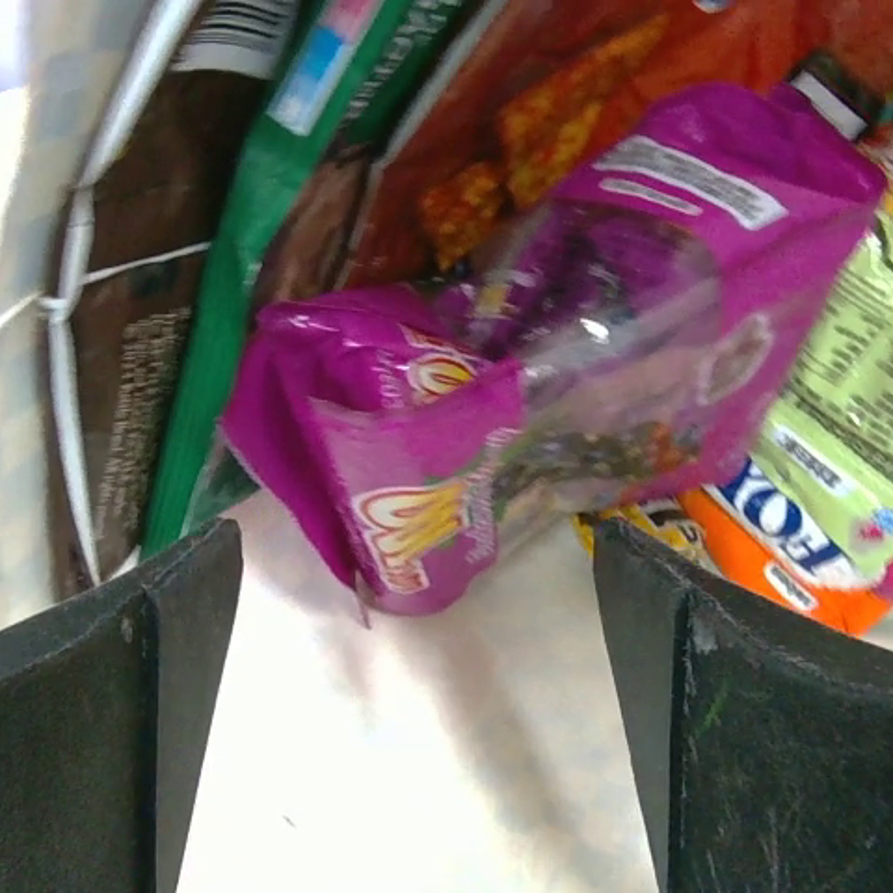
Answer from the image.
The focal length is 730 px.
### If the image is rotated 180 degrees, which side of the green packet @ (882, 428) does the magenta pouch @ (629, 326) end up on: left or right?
right

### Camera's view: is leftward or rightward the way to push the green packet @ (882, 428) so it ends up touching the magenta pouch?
leftward

